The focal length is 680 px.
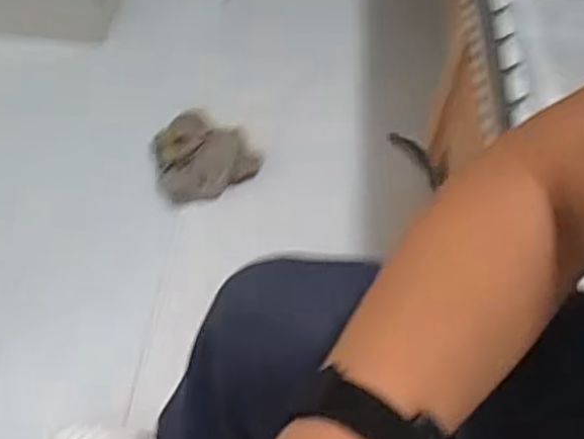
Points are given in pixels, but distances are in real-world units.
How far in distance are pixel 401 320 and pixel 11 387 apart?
154.8cm

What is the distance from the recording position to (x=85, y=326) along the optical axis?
178.7cm

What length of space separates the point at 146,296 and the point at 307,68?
77.1 centimetres

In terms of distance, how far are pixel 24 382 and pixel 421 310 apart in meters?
1.557

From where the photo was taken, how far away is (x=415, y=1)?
1.781 m

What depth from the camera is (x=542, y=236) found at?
0.320 meters

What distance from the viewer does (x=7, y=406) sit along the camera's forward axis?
1.615 m

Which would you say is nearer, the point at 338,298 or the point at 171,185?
the point at 338,298

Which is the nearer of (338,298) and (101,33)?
(338,298)

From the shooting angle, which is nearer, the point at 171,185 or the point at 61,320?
the point at 171,185

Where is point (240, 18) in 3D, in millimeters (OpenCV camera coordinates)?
(-138, -524, 1728)

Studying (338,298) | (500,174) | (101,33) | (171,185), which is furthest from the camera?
(101,33)

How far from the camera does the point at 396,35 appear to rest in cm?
185.5

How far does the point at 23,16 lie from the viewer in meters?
1.640

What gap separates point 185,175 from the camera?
1.049 metres

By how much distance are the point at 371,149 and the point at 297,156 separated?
0.228 metres

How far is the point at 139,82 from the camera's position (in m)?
1.795

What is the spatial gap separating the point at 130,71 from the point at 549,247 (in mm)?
1596

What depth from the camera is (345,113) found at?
2.032 m

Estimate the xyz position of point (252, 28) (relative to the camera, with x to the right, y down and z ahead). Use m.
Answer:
(-0.111, -0.504, 1.754)

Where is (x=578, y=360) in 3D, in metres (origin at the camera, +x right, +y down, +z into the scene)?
(0.167, 0.081, 0.444)

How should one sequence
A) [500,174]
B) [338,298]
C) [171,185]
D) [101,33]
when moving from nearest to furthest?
[500,174] < [338,298] < [171,185] < [101,33]

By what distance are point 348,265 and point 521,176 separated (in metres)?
0.163
